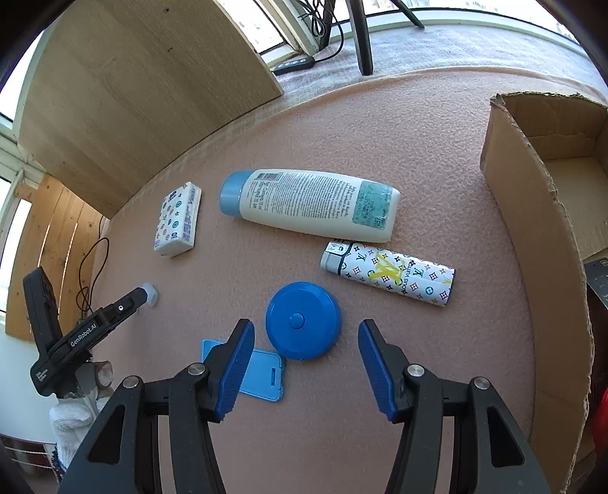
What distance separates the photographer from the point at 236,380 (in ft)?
0.263

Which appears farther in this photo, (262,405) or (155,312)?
(155,312)

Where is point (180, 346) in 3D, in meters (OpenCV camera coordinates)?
(-0.126, 0.084, 0.202)

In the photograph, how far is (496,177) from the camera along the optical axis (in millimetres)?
99

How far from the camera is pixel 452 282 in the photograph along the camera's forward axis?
114 millimetres

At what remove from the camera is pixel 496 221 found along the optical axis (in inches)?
4.39

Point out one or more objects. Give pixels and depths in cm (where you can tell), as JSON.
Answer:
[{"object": "blue card", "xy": [262, 374], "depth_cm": 15.1}, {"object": "cardboard box", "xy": [532, 243]}, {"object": "blue round disc", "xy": [303, 320], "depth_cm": 13.9}]

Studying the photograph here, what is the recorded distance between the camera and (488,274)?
0.356 ft

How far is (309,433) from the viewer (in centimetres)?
12.8

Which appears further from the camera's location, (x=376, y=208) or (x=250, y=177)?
(x=250, y=177)

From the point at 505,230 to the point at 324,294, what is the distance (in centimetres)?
12.6

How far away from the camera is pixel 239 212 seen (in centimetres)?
18.0

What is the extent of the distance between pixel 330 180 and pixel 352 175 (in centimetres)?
3.1

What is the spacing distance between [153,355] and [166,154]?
319 mm

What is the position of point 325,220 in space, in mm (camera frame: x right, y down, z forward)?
(13, -26, 142)

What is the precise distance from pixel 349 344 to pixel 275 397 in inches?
2.52

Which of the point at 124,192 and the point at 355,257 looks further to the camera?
the point at 124,192

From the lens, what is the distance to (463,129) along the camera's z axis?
0.133m
